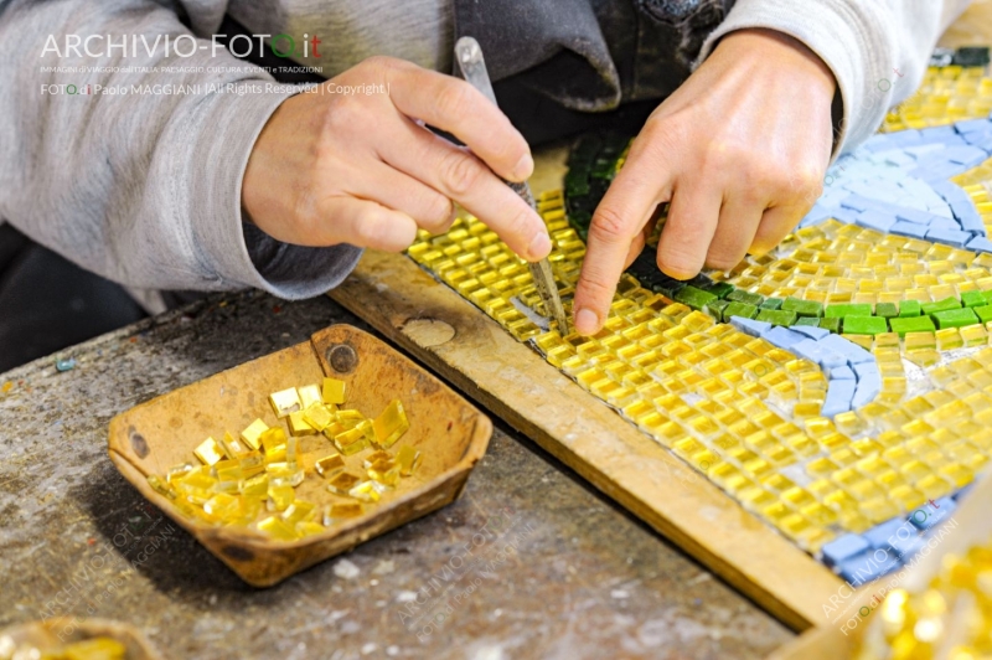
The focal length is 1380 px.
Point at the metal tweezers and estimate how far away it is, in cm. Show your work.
Position in the image: (537, 268)
Edge pixels: (463, 37), (564, 335)
Size in pixels = √((564 − 463)² + (335 − 37)²) = 315 px
True size ≈ 11.5 cm
Distance from the camera = focal length × true size ÷ size in pixels = 1380 × 11.5 ÷ 315 = 50.4 cm
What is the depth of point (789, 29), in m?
0.541
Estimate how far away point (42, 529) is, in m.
0.479
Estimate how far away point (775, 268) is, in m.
0.560
